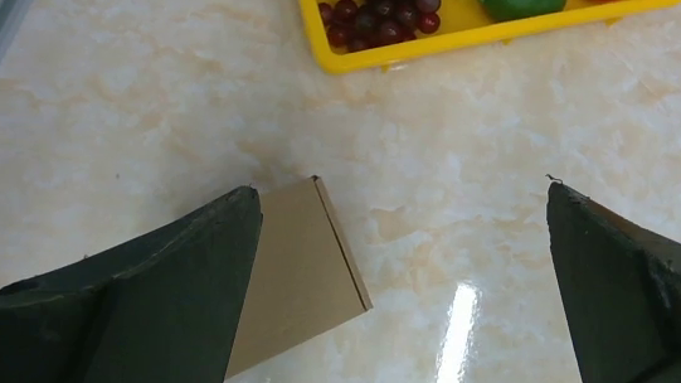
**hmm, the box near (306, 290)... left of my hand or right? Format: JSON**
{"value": "left"}

